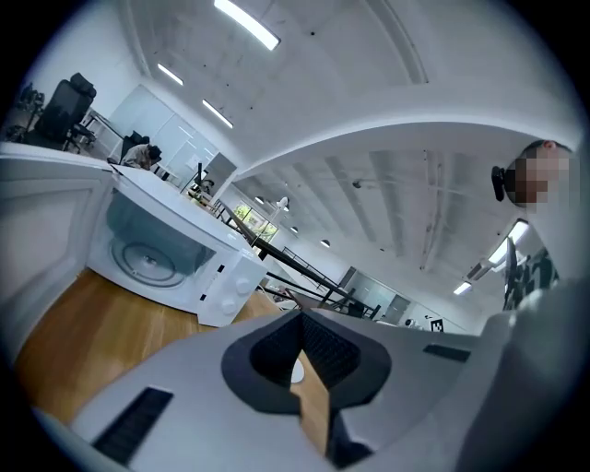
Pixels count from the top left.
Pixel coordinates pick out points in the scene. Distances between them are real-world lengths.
The distance from point (216, 121) to point (219, 131) is 0.39 m.
Measured from the camera, the farther of point (216, 121) and point (368, 160) is point (216, 121).
The camera sees point (405, 156) at a depth of 1.96 m.
The camera sees point (421, 249) at a depth of 3.61 m.
Measured from the camera, point (369, 135) is 0.87 m away.
